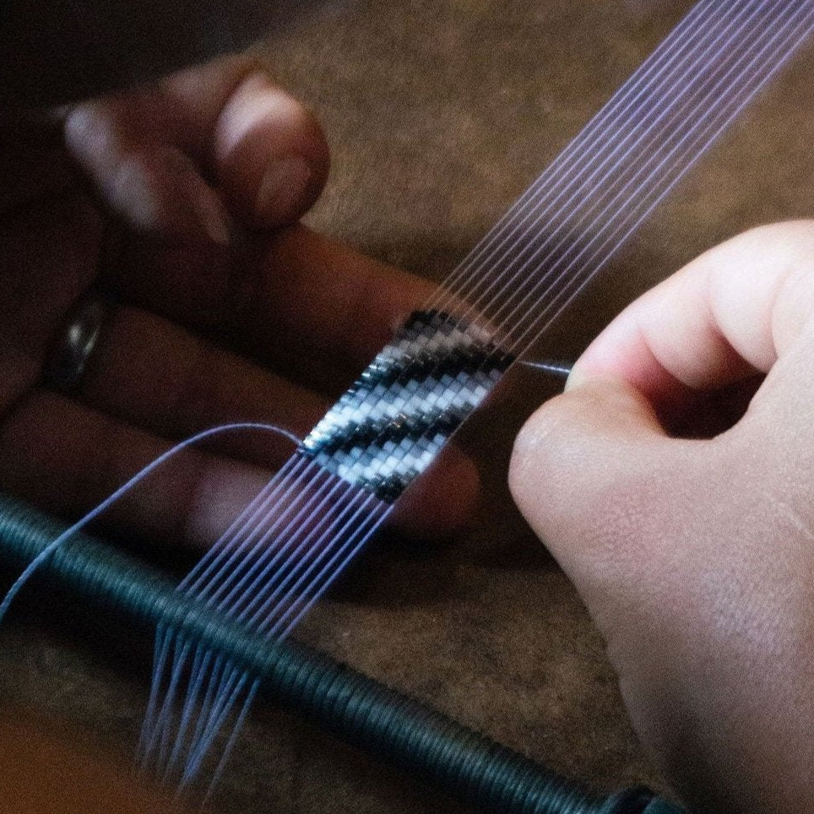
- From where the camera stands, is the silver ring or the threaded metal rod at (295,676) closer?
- the threaded metal rod
